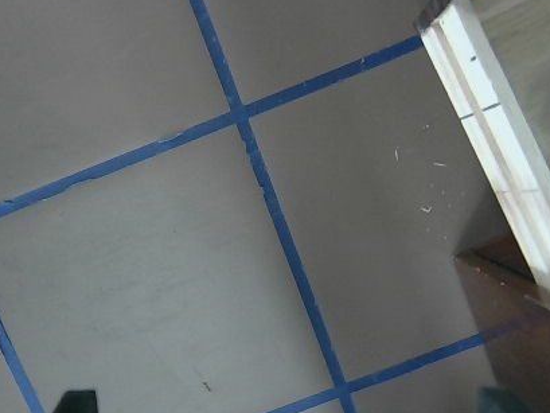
What's the distance to the point at column 480, row 12 from the camera position?
Answer: 0.364m
please estimate depth for the point at column 191, row 39
Answer: 0.478m
Camera distance of the point at column 297, row 323?
Answer: 0.495m
How far is the point at column 191, row 39 located from the point at column 352, row 197?
Answer: 0.173m
If I'm looking through this camera, how far away is the point at column 322, row 174?
Answer: 0.489m
Please tell me the depth of the point at column 38, row 54 as seen from the camera.
Answer: 0.471m
Let me know the depth of the point at column 352, row 197.
Answer: 0.492m
